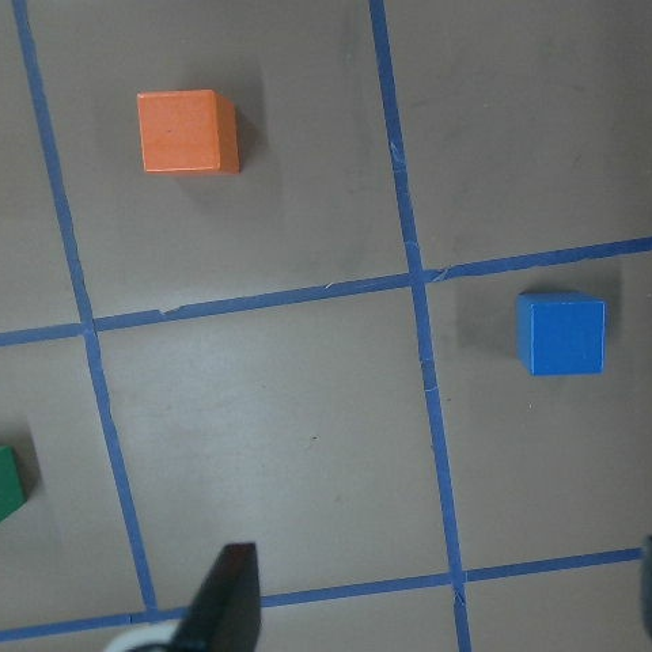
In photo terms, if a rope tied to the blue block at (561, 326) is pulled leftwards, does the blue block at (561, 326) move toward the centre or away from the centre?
Toward the centre.
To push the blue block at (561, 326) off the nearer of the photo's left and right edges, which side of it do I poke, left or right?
Left.
